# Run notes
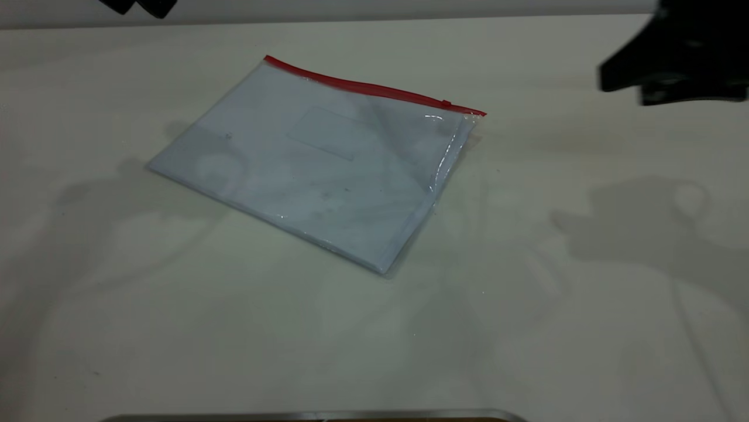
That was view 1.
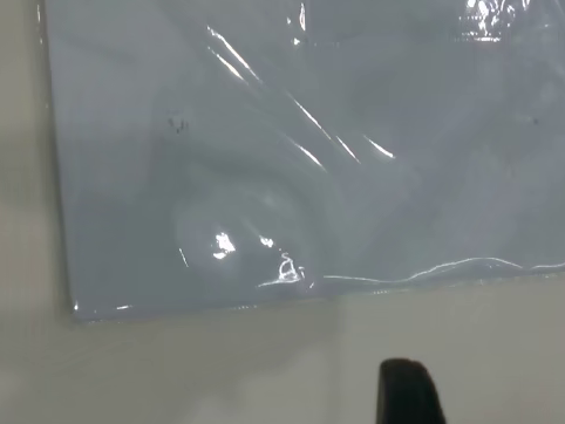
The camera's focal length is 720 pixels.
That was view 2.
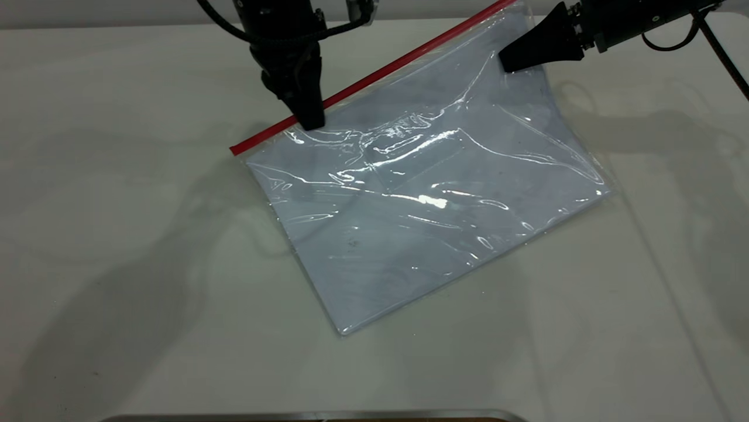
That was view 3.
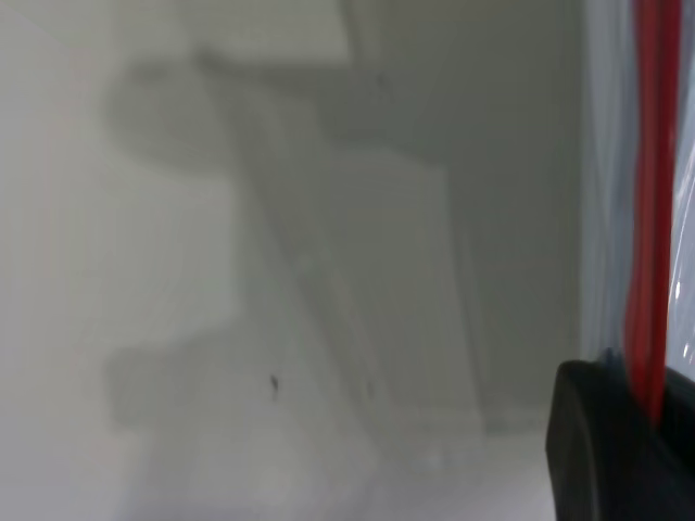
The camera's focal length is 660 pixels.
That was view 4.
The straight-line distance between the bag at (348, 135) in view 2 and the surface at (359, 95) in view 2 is two centimetres.
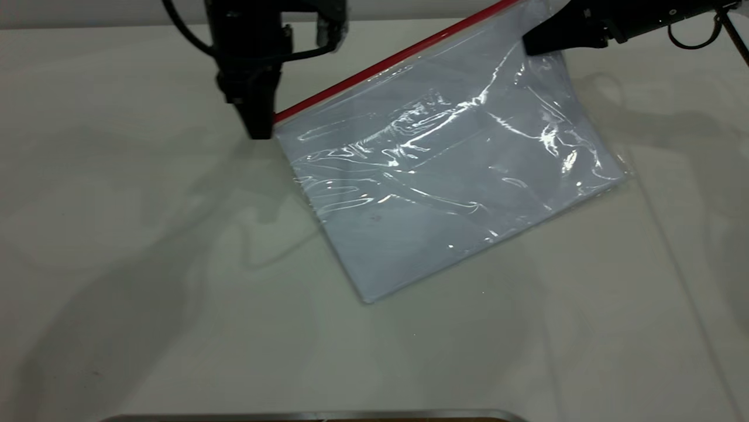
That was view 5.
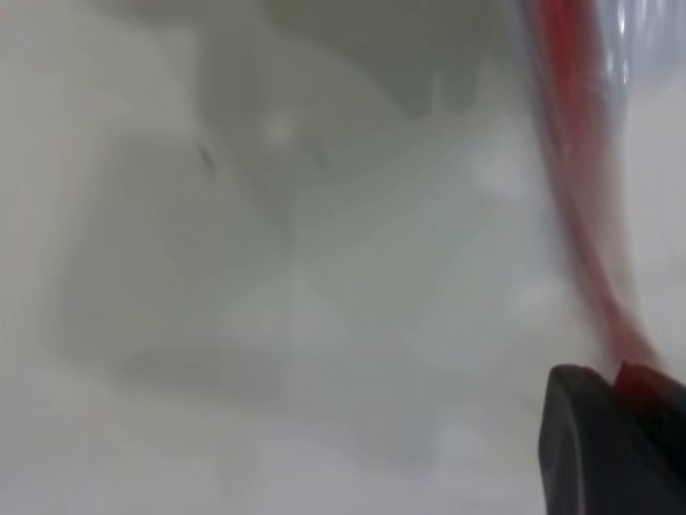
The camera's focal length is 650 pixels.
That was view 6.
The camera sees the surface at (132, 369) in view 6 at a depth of twenty centimetres.
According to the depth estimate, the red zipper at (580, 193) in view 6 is twenty-one centimetres from the camera.
